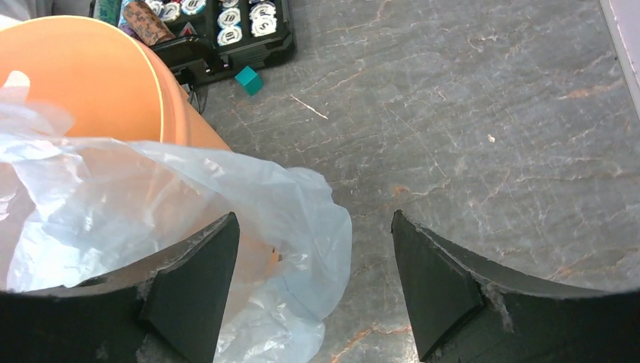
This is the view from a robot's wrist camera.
Of the pair the bin at column 97, row 84 and the small teal cube at column 248, row 79, the one farther out is the small teal cube.
Of the pair the spot at pixel column 93, row 254 and the spot at pixel column 582, row 244, the one farther out is the spot at pixel column 582, row 244.
Of the pair the spot at pixel column 492, row 185 and the spot at pixel column 336, row 54, the one farther out is the spot at pixel column 336, row 54.
Of the pair the spot at pixel column 127, row 234 and the spot at pixel column 414, row 128, the one farther out is the spot at pixel column 414, row 128.
The depth of the spot at pixel column 281, row 104 is 0.46 m.
The straight-line distance between the small teal cube at column 248, row 79 and the spot at pixel column 93, row 254 is 0.37 m.
The spot at pixel column 582, row 244 lies at a distance from the bin at column 97, row 84 of about 0.47 m.
